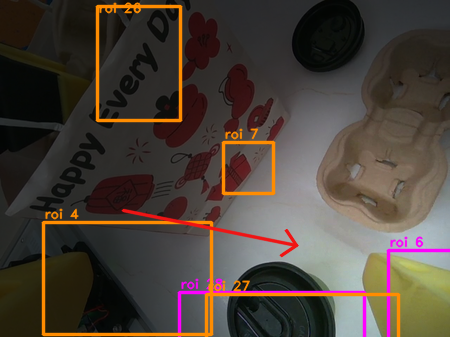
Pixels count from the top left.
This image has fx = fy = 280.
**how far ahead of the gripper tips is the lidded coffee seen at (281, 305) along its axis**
7.4 centimetres

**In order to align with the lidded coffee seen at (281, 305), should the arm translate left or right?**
right

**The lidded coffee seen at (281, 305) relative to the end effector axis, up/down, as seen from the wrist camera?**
11.9 centimetres down

